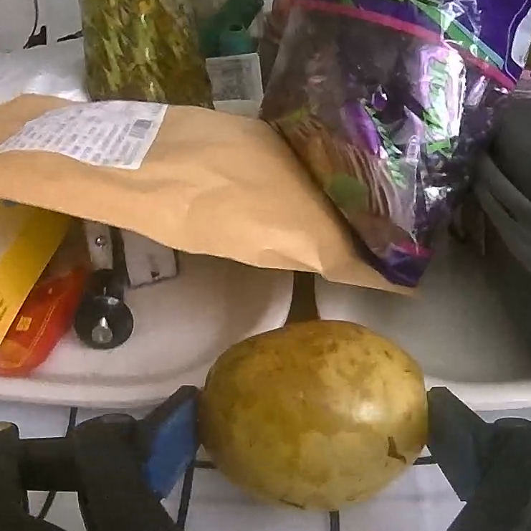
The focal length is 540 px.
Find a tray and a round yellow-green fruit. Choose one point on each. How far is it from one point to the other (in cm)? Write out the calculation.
Tray: at (150, 378), depth ≈ 18.5 cm
Round yellow-green fruit: at (314, 413), depth ≈ 12.9 cm
Difference in the image plane ≈ 6.0 cm
Depth difference = 18.5 − 12.9 = 5.6 cm
Distance = √(difference in the image plane² + depth difference²) = √(6.0² + 5.6²) = 8.2 cm
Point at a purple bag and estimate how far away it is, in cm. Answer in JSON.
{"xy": [429, 55], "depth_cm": 18.7}
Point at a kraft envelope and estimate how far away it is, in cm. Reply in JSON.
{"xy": [135, 177], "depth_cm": 17.5}
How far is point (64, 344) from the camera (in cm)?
20.4
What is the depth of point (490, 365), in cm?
17.7
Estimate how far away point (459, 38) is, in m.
0.19
